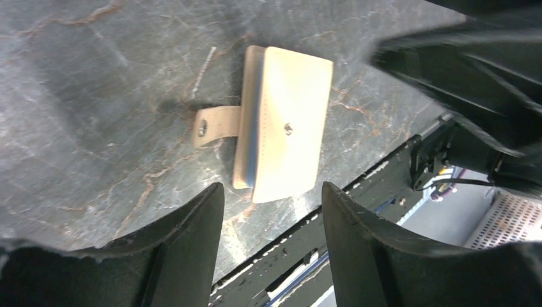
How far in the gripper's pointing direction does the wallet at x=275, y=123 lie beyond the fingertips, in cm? 5.4 centimeters ahead.
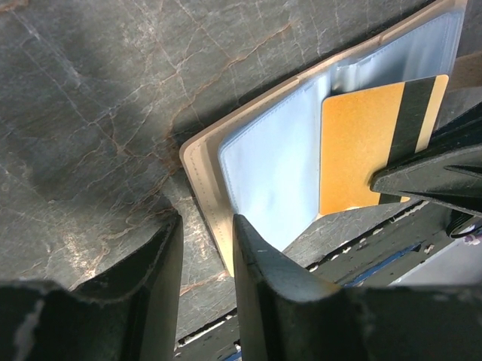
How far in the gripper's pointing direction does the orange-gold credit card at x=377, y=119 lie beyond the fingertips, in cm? 3.9 centimeters ahead.
